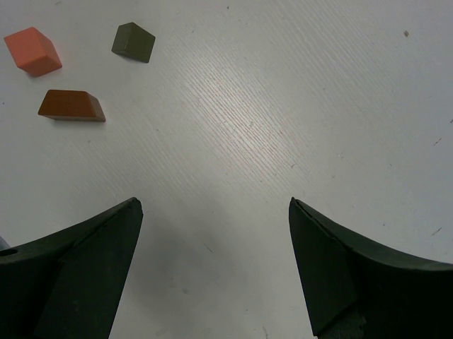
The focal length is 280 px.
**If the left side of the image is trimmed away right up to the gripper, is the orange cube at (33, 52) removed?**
yes

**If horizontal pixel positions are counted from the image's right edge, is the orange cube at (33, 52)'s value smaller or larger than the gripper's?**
larger

